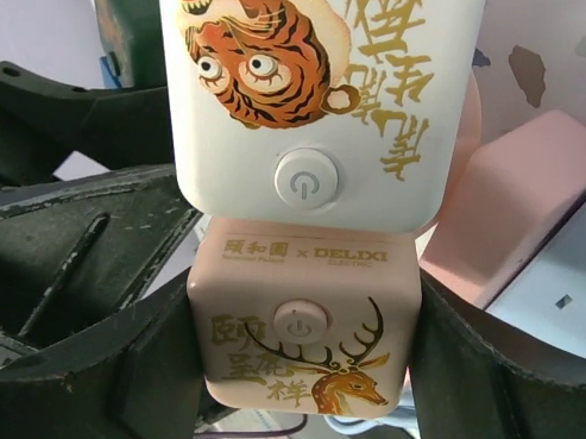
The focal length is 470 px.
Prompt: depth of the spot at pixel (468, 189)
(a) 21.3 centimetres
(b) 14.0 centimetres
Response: b

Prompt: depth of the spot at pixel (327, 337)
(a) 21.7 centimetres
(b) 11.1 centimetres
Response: b

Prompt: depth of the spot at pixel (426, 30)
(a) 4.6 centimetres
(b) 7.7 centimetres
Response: b

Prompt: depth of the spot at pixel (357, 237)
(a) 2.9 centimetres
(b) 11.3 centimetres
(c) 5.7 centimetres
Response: b

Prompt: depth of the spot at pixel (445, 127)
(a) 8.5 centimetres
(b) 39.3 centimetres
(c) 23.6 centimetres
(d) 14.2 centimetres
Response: a

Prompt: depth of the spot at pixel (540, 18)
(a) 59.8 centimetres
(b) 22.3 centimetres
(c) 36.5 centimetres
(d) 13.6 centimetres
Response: d

